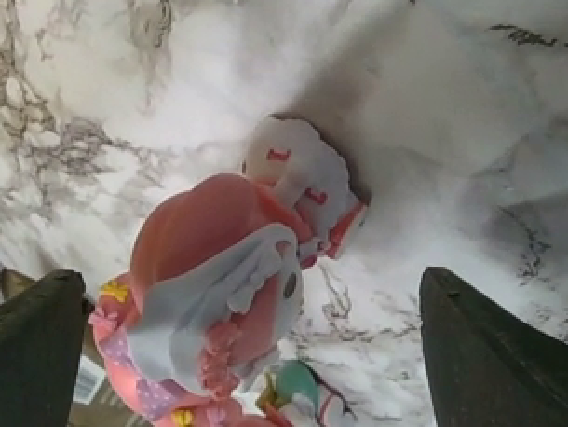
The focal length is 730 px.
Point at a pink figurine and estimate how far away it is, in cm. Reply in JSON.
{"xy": [190, 323], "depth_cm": 14.2}
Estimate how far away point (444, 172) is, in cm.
14.9
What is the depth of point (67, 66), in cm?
24.2
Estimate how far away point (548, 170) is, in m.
0.13
